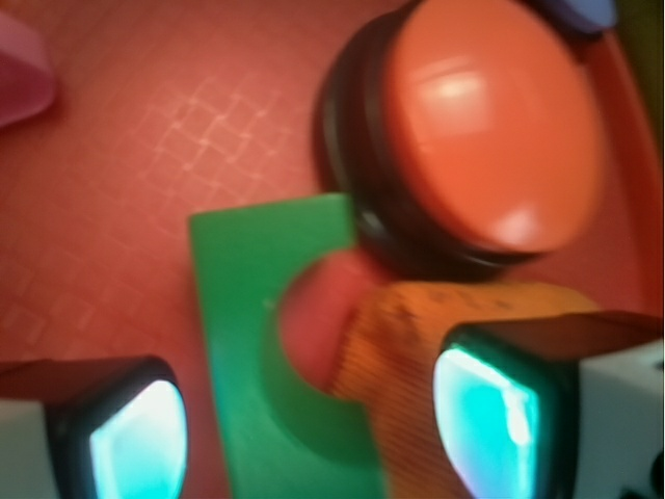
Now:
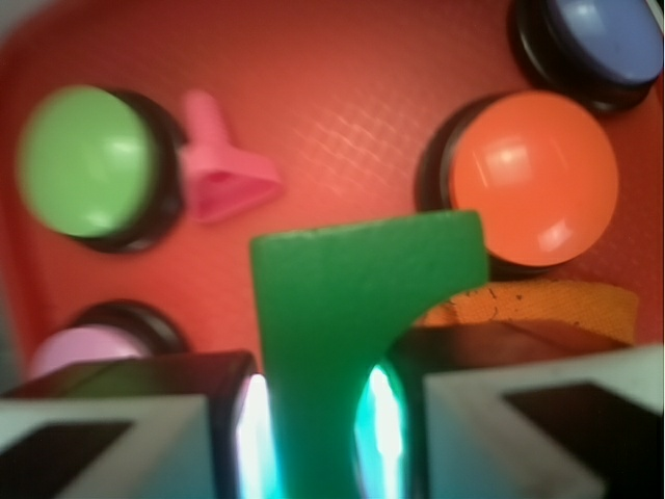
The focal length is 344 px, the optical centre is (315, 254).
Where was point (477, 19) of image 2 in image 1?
out of view
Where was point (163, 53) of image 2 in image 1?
out of view
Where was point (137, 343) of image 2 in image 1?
out of view
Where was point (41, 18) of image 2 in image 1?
out of view
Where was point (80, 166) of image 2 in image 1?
out of view
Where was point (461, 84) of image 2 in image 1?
[366, 13]
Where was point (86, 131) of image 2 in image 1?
out of view
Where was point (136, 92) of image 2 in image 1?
out of view
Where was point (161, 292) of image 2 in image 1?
out of view
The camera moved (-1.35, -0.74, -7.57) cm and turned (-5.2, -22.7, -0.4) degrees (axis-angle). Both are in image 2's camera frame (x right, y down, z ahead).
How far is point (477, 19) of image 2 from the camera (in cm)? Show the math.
Match in image 1: out of view, so can't triangulate
Depth by eye ~ 16.3 cm
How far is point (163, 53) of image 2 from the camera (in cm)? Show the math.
Match in image 1: out of view, so can't triangulate
Depth by eye ~ 17.8 cm
